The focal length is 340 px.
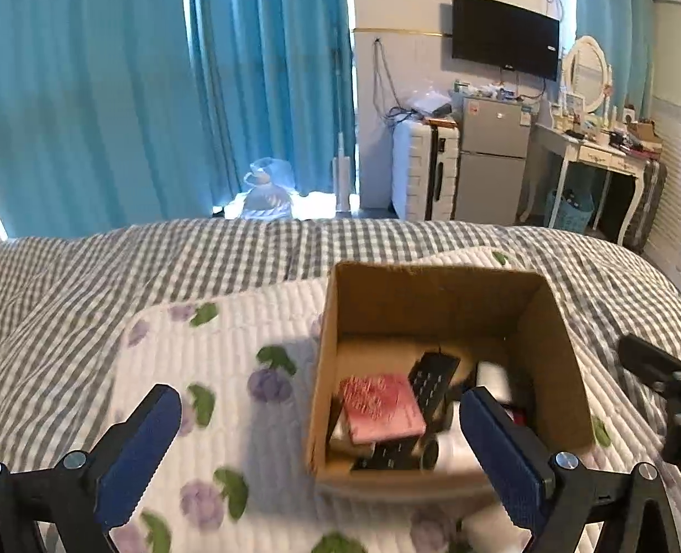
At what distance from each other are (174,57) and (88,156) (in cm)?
85.9

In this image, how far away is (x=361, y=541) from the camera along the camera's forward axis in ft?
0.719

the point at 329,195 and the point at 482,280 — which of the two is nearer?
the point at 482,280

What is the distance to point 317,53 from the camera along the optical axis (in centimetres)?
166.7

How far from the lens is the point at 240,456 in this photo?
0.261 m

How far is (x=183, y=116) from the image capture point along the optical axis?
5.009 ft

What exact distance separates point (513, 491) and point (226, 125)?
2191 millimetres

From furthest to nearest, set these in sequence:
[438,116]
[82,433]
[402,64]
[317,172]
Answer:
[317,172]
[402,64]
[438,116]
[82,433]

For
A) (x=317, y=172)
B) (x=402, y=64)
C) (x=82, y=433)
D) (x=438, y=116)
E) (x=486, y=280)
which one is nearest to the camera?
(x=82, y=433)

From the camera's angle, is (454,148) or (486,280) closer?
(486,280)

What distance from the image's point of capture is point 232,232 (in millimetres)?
508

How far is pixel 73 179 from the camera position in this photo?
831 mm

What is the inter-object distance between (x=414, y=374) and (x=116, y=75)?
140.0 centimetres

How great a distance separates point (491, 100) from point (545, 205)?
0.873 m

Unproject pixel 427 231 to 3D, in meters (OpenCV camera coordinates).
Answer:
(0.135, -0.070, 0.512)

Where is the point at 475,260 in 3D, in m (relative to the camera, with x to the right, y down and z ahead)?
(0.189, -0.023, 0.451)

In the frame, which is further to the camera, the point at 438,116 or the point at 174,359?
the point at 438,116

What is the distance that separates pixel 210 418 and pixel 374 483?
0.582 ft

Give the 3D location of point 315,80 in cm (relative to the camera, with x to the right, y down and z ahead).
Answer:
(-12.8, -115.5, 176.7)

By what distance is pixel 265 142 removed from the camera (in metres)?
1.975

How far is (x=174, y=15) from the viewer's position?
1.241 m

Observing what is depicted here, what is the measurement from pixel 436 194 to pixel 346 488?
165.0cm

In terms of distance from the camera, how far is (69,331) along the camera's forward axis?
31.6 centimetres
